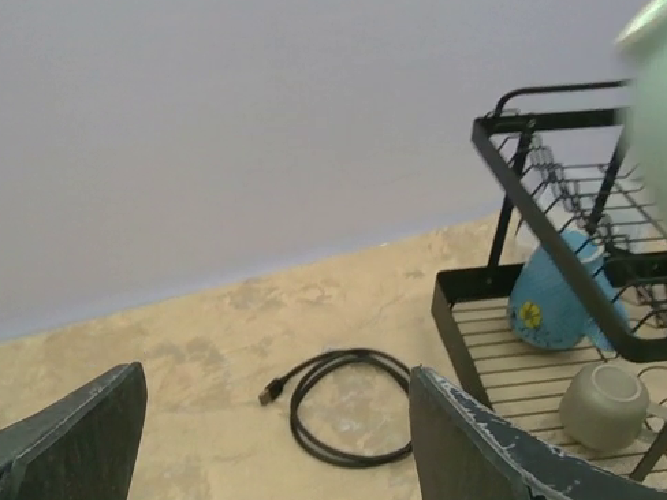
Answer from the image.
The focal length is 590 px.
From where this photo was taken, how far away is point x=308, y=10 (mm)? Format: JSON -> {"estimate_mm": 584}
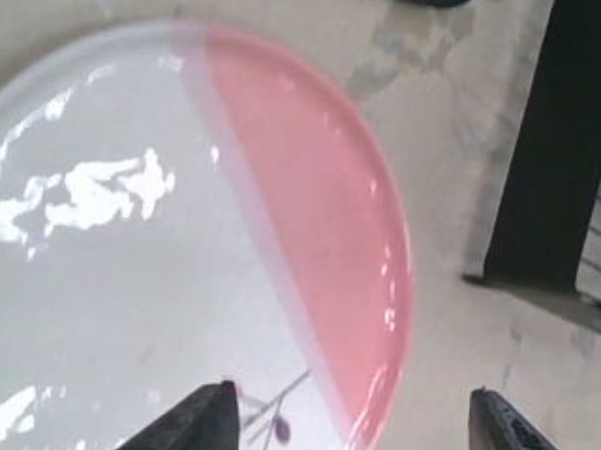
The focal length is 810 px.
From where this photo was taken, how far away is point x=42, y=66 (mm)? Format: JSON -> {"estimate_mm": 248}
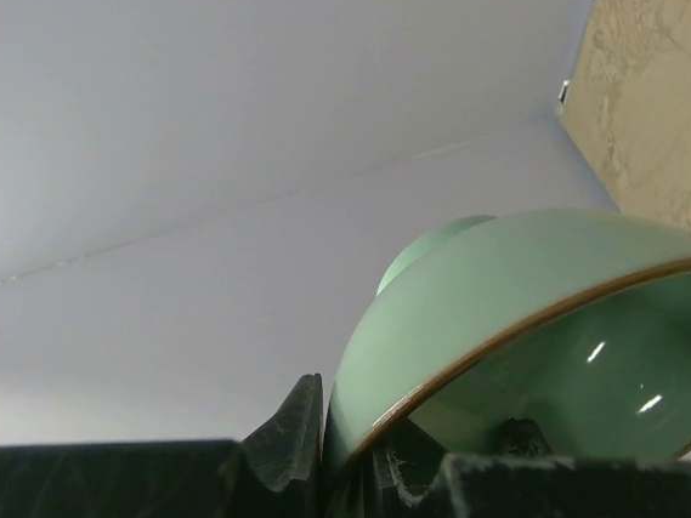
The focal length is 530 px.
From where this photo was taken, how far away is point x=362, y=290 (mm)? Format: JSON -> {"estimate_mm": 661}
